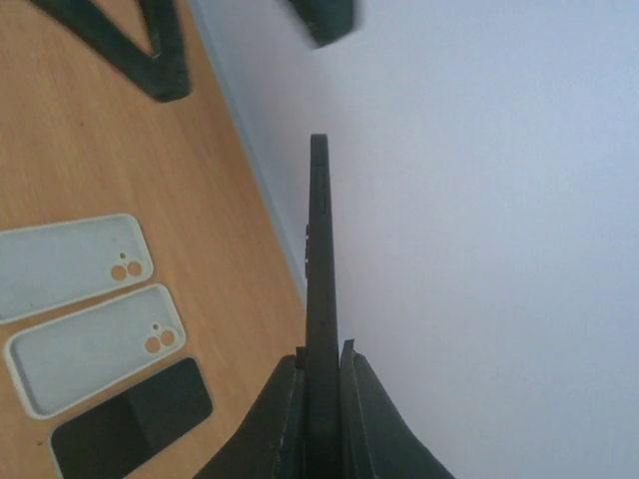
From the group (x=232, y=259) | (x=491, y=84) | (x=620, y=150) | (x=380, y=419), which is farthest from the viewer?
(x=232, y=259)

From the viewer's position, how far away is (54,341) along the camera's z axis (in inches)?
13.31

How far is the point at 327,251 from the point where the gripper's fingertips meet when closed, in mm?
38

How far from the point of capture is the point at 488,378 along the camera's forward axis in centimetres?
48.9

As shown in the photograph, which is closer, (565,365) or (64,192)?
(64,192)

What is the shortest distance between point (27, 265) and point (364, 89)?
408 mm

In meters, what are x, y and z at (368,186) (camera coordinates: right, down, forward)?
(0.069, -0.067, 0.522)

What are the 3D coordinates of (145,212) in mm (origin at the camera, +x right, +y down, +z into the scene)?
(-195, -28, 445)

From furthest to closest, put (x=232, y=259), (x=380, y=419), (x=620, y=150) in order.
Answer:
(x=232, y=259), (x=620, y=150), (x=380, y=419)

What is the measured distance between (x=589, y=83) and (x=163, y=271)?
472mm

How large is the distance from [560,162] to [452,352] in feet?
0.866

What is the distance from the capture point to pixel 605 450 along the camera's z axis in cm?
43.2

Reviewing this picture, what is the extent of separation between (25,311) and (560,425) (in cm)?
56.7

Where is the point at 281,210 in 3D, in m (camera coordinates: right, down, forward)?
(-0.056, -0.042, 0.619)

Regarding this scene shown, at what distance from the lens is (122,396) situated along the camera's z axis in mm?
364

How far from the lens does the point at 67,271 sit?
362mm

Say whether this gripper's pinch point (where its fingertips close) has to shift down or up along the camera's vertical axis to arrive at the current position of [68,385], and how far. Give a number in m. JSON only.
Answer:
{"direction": "down", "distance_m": 0.096}

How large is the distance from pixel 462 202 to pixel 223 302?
1.029ft

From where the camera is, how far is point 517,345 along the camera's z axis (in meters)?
0.459

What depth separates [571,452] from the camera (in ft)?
1.486

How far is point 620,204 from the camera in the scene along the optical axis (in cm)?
37.3

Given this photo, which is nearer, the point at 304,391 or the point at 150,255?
the point at 304,391

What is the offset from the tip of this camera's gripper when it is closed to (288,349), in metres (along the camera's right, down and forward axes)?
(-0.041, 0.124, 0.452)

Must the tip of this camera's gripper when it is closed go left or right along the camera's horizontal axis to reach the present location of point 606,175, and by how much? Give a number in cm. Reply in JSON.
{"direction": "right", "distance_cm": 27.8}

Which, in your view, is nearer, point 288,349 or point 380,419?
point 380,419

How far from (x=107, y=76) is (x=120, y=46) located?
39.6 centimetres

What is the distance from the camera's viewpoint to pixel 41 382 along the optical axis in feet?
1.060
